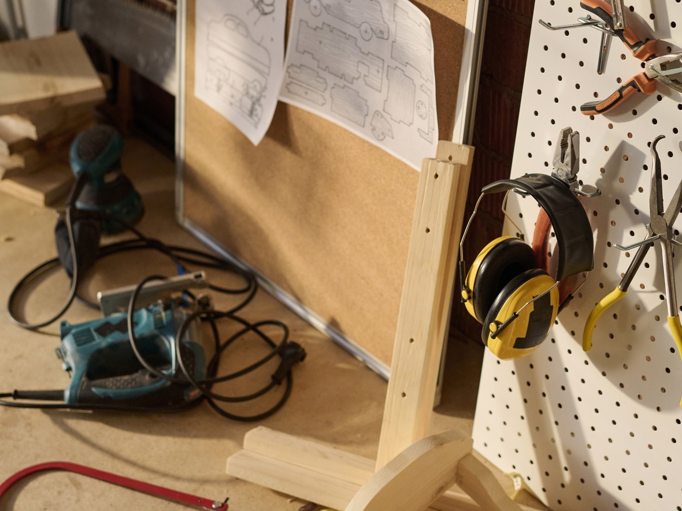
Given the technical drawing paper at (238, 19) and the ear muff headband at (559, 217), return the one closer to the camera. Use a full sentence.
Measured from the camera, the closer of the technical drawing paper at (238, 19) and the ear muff headband at (559, 217) is the ear muff headband.
Is the wooden plank at (419, 313) small enough across to fit a 0.089 ft opening? True or false?
False
